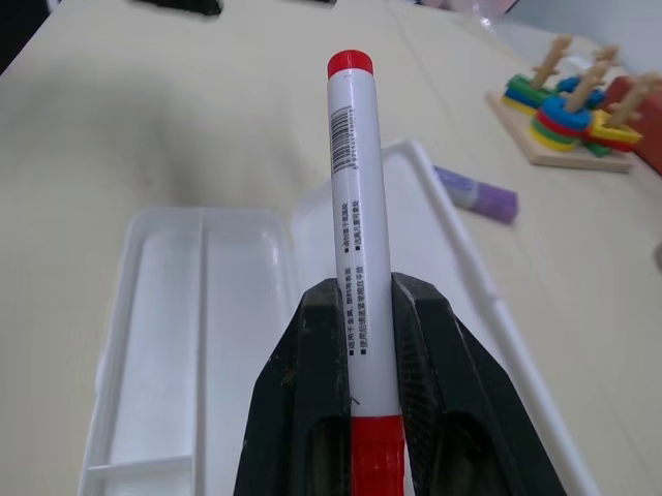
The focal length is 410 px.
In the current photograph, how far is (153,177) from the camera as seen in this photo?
285 mm

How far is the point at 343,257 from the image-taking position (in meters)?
0.096

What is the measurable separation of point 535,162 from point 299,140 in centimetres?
25.0

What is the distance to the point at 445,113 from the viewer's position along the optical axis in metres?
0.452

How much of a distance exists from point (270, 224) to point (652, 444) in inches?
11.33

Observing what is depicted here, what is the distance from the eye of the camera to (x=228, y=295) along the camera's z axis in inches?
9.37

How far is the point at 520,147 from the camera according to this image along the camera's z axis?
435 millimetres

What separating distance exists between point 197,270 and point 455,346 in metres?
0.202

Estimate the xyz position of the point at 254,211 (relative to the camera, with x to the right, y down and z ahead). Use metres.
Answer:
(-0.050, -0.026, 0.286)

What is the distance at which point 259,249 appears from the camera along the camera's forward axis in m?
0.265

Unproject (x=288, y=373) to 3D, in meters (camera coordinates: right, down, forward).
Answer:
(-0.006, 0.021, 0.067)

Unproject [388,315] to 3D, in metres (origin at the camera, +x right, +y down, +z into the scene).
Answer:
(0.014, 0.015, 0.090)

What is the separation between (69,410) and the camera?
0.182 m

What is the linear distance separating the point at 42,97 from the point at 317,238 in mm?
257

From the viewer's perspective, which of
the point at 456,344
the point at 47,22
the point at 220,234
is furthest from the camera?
the point at 47,22

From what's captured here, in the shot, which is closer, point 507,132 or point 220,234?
point 220,234

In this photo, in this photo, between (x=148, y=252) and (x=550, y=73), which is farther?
(x=550, y=73)

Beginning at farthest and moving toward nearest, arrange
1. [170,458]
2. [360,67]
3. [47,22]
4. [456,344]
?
[47,22]
[170,458]
[360,67]
[456,344]

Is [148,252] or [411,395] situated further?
[148,252]

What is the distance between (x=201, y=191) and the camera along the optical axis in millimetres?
287

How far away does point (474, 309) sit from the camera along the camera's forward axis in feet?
0.551

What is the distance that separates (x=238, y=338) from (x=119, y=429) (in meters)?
0.069

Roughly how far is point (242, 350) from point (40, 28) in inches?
14.92
